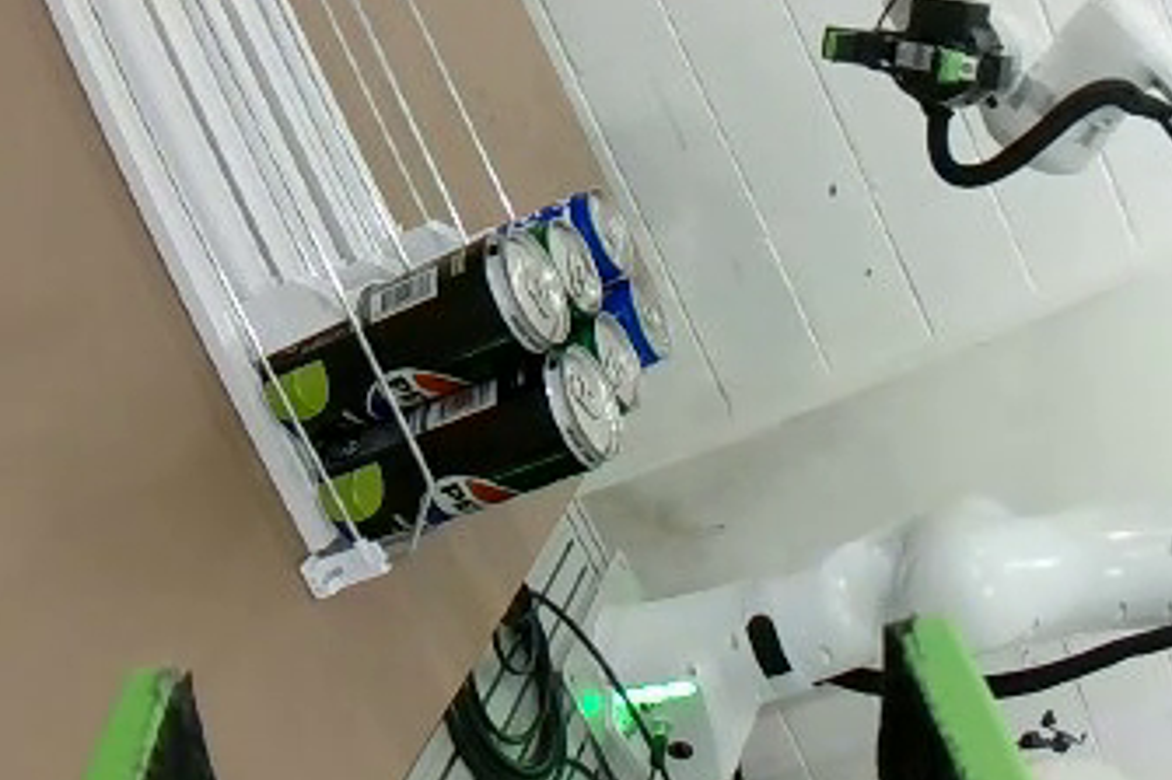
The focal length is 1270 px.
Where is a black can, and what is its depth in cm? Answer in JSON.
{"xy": [533, 428], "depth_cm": 52.9}
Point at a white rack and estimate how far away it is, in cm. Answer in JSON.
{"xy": [271, 218], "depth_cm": 62.9}
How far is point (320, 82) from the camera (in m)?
0.730
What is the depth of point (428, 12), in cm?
94.6
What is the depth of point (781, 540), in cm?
233.8
